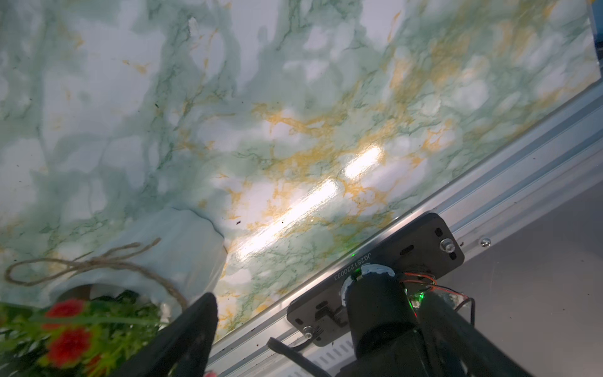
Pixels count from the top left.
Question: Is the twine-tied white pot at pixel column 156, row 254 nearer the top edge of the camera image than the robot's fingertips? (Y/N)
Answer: Y

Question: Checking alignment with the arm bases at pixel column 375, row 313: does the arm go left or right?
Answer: right

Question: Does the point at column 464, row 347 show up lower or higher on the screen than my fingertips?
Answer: lower

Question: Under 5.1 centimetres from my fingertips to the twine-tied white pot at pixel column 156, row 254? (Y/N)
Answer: N

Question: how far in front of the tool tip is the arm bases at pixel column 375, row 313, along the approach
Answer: 5.8 centimetres

